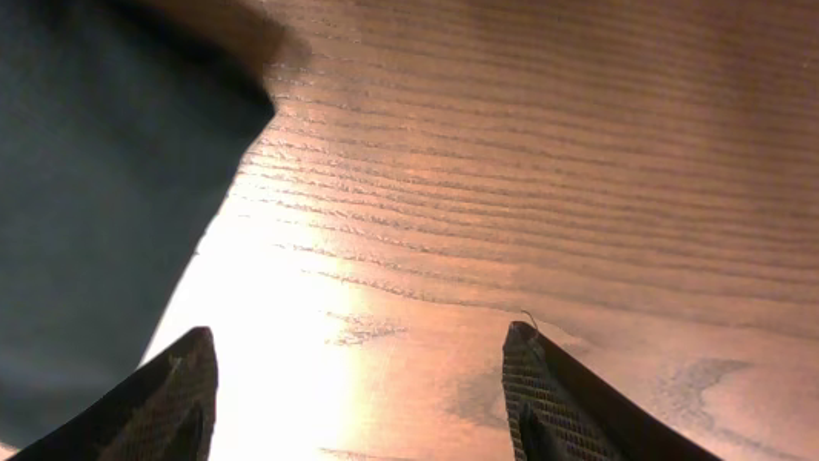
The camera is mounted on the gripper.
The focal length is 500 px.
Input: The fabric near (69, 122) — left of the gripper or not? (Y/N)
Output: Y
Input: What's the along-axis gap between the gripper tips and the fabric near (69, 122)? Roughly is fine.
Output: about 8 cm
